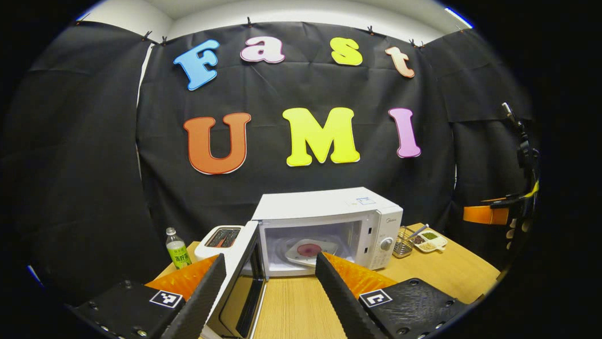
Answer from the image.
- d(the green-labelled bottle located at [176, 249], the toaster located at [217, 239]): 13 centimeters
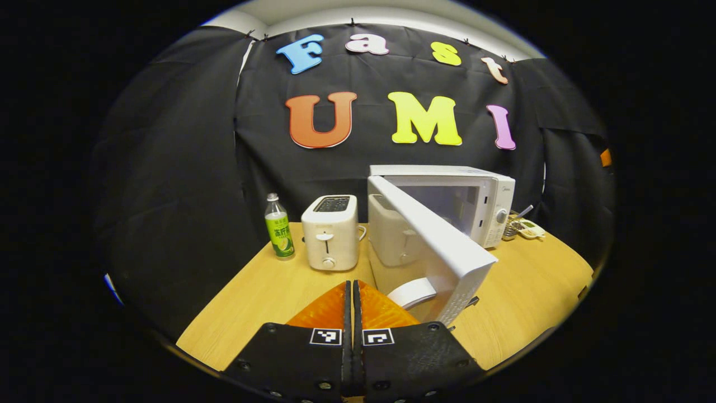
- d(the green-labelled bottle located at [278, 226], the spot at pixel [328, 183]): 35 centimeters
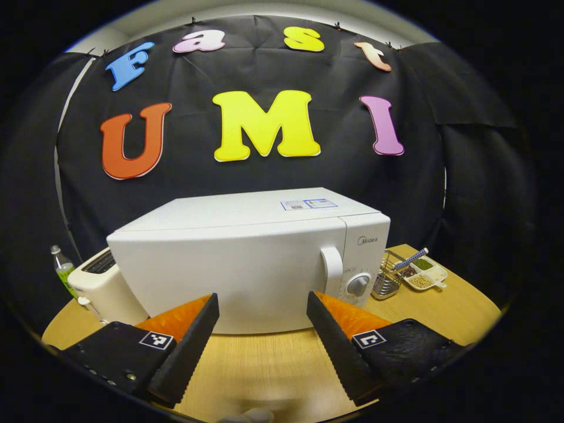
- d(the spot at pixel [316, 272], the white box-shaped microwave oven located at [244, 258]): 9 centimeters
